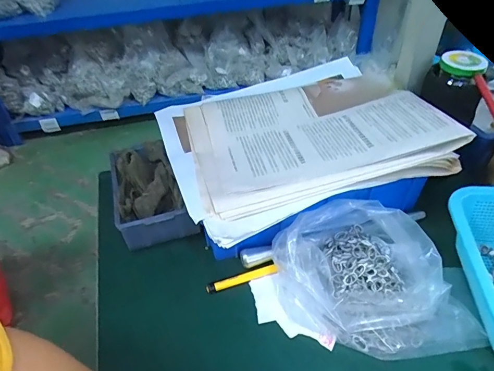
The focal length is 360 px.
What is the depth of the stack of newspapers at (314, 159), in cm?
43.3
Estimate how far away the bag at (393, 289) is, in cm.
36.9
